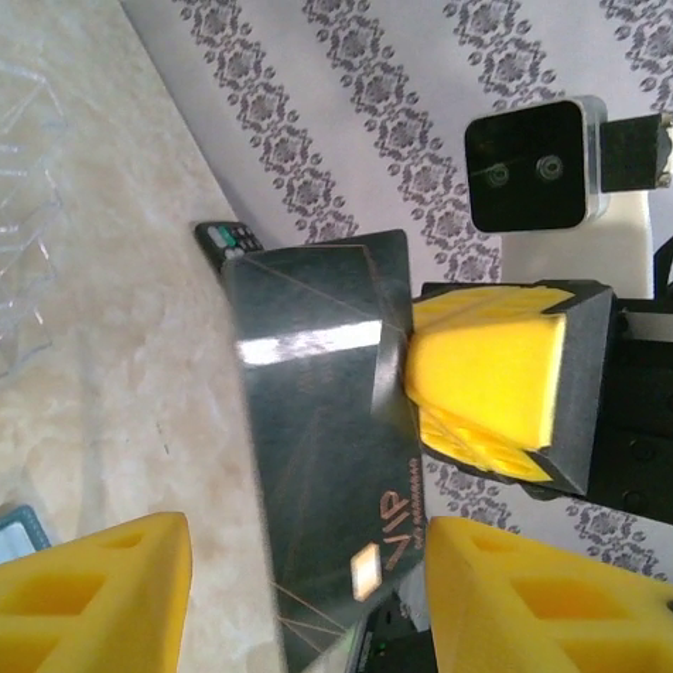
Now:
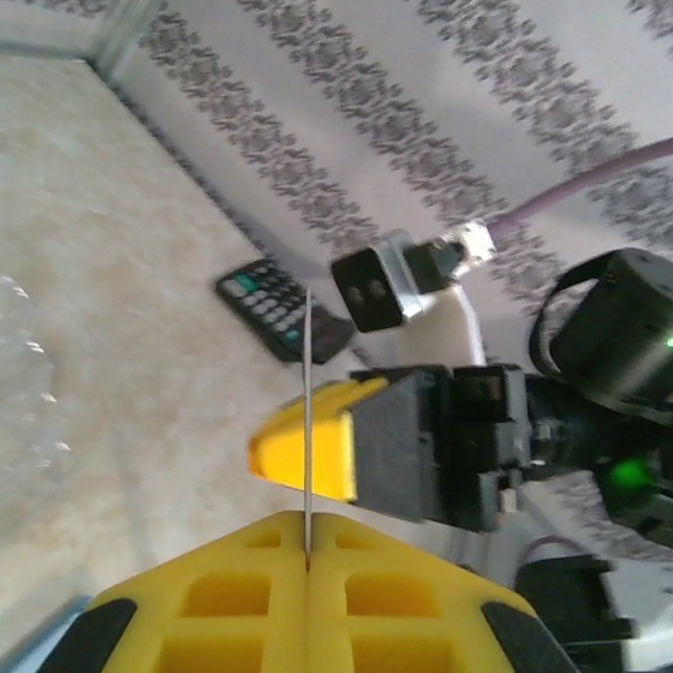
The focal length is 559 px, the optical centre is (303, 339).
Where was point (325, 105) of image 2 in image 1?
[340, 92]
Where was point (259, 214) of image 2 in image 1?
[238, 182]
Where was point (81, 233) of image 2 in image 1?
[73, 117]
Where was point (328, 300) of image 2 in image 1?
hidden
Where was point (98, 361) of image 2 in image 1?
[72, 251]
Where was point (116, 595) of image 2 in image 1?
on the gripper
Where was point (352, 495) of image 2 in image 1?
moved
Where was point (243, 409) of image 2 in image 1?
[208, 359]
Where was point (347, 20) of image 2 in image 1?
[383, 17]
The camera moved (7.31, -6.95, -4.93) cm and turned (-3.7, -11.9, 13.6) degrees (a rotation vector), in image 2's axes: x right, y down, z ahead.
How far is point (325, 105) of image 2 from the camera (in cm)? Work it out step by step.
In image 1: (340, 92)
Lens distortion: small
Without the rotation = (340, 92) rotated by (3.7, 11.9, -13.6) degrees = (394, 25)
Parallax in y = 25 - 105 = -80 px
Pixels from centre = 25 - 339 = -314 px
Depth = (focal length * move down - pixels from centre * move ahead) / parallax = (559 * (-6.95) - (-314) * (-4.93)) / (-80) = (-3885.05 - 1548.02) / (-80) = -5433.07 / (-80) = 67.9 cm
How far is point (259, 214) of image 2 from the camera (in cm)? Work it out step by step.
In image 1: (238, 182)
Lens distortion: small
Without the rotation = (238, 182) rotated by (3.7, 11.9, -13.6) degrees = (313, 150)
Parallax in y = 150 - 214 = -64 px
Pixels from centre = 150 - 339 = -189 px
Depth = (focal length * move down - pixels from centre * move ahead) / parallax = (559 * (-6.95) - (-189) * (-4.93)) / (-64) = (-3885.05 - 931.77) / (-64) = -4816.82 / (-64) = 75.3 cm
